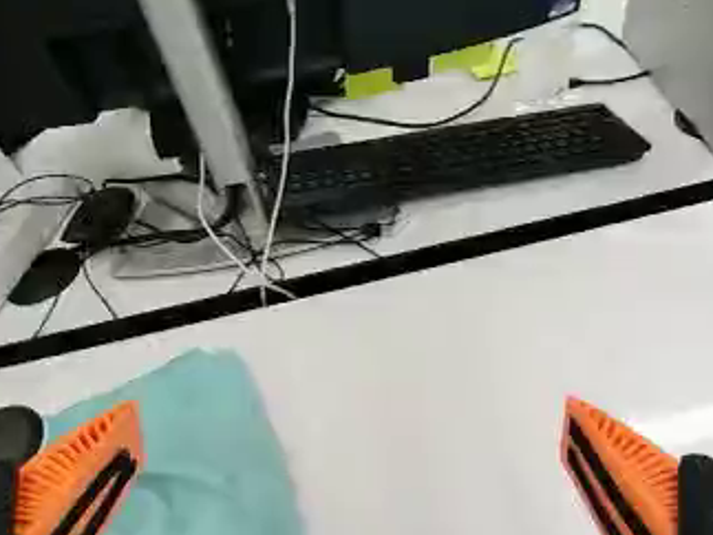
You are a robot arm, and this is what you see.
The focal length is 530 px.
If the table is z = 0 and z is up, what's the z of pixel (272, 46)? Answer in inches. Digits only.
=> 6.8
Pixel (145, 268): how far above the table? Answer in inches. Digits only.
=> 0.0
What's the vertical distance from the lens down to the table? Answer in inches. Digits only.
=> 15.5
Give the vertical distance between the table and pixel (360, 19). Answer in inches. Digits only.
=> 7.3
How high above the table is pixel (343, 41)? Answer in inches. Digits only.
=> 6.6
